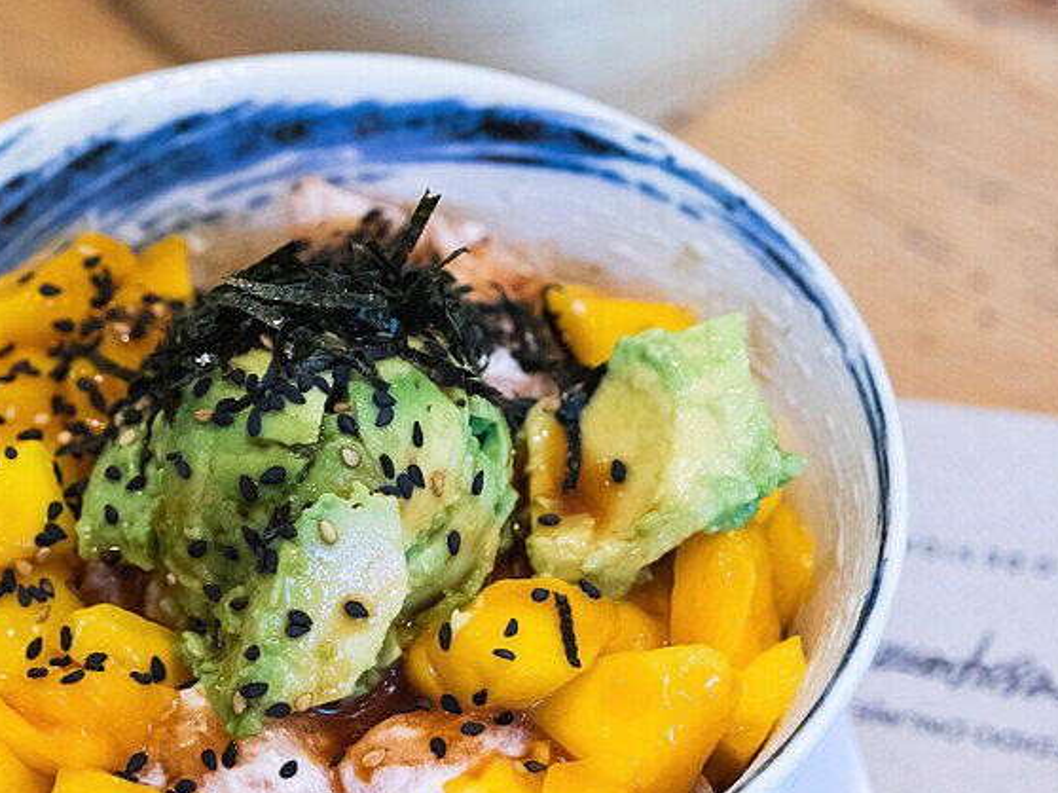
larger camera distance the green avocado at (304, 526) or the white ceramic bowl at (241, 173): The white ceramic bowl
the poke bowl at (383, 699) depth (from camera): 372 millimetres
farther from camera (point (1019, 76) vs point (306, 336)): Point (1019, 76)
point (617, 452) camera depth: 373 millimetres
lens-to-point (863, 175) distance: 517 millimetres
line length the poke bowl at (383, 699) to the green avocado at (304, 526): 31 millimetres
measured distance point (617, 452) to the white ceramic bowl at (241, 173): 80 millimetres
